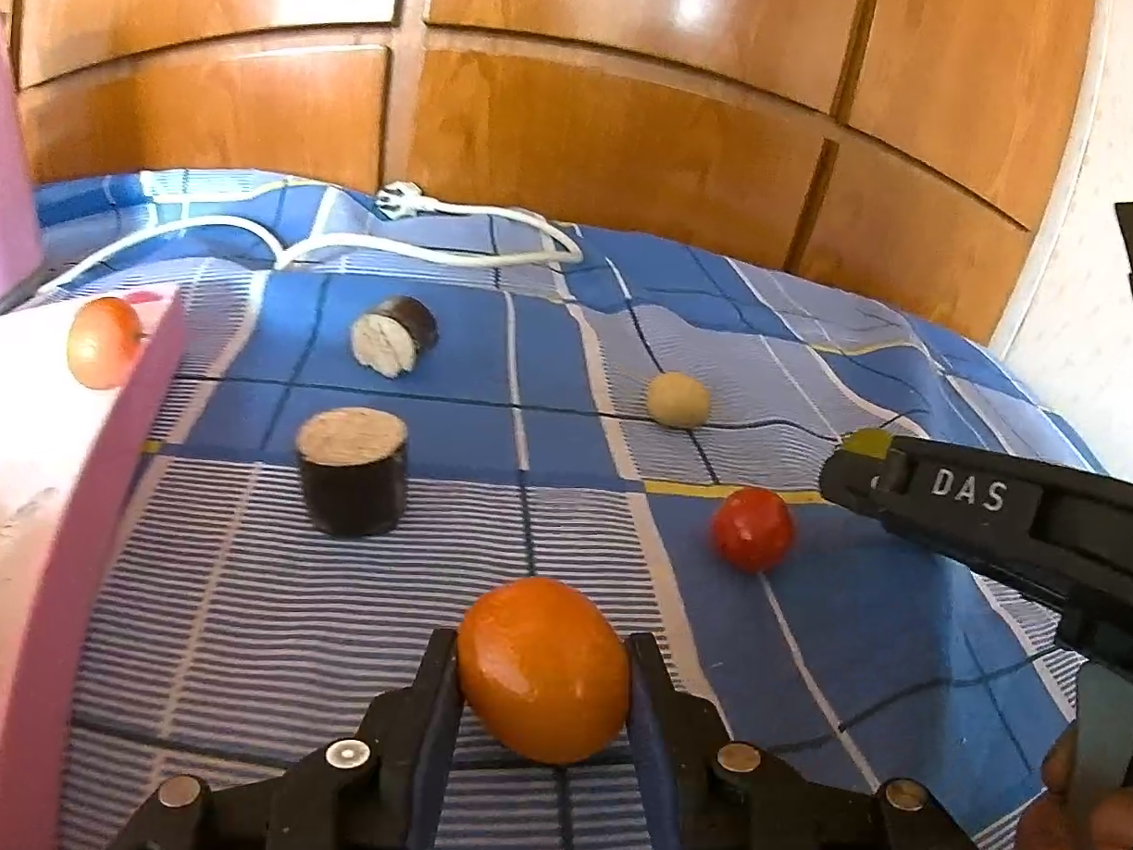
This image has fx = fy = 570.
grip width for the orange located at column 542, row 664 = 3 centimeters
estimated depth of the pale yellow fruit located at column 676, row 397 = 24 centimeters
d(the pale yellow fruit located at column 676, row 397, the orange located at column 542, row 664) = 16 centimeters
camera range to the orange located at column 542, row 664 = 10 centimeters
